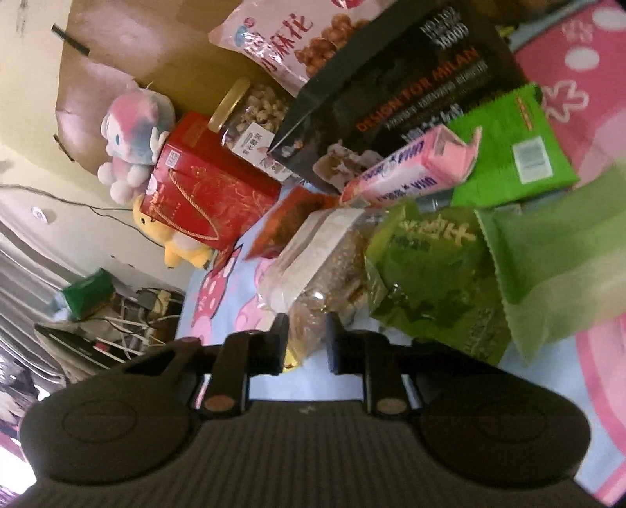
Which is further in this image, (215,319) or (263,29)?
(215,319)

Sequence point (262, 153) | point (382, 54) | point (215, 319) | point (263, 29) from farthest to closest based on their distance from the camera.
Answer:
point (215, 319) → point (262, 153) → point (263, 29) → point (382, 54)

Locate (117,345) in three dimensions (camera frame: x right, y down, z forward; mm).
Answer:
(-576, 288, 723)

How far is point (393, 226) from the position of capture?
0.485ft

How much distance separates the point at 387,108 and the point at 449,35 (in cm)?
6.8

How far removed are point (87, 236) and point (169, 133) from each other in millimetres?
540

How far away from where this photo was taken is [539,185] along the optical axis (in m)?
0.092

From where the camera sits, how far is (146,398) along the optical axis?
0.053m

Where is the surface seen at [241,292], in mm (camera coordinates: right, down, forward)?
(-85, 53, 375)

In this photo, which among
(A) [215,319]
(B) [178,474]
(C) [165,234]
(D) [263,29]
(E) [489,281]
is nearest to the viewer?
(B) [178,474]

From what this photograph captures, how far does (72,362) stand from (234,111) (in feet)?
2.811

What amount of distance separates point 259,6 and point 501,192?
1.138 feet

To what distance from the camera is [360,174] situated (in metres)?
0.231

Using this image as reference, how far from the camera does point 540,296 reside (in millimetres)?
72

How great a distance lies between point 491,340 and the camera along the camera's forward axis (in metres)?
0.093

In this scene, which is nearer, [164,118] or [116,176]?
[164,118]

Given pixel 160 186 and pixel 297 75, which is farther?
pixel 160 186

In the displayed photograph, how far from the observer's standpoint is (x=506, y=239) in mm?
93

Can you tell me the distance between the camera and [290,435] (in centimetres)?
4.9

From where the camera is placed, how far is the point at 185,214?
19.04 inches

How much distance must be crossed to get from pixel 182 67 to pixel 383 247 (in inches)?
17.71

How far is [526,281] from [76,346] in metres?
1.010

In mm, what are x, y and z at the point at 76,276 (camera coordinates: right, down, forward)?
(-903, 98, 882)
